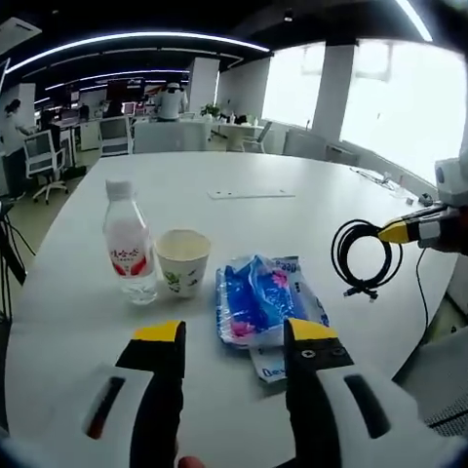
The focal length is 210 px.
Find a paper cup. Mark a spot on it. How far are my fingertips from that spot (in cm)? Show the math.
Where the fingertips would meet: pixel (231, 311), depth ≈ 12.4 cm
Paper cup: pixel (182, 249), depth ≈ 28.0 cm
Ahead = object depth − fingertip depth = 28.0 − 12.4 = 15.6 cm
Right of the fingertips ≈ -7.1 cm
Down from the fingertips ≈ -2.7 cm
Straight-line distance = √(ahead² + right² + down²) = √(15.6² + (-7.1)² + (-2.7)²) = 17.4 cm
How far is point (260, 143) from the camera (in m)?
2.896
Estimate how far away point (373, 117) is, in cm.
193.4
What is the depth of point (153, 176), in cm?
66.7
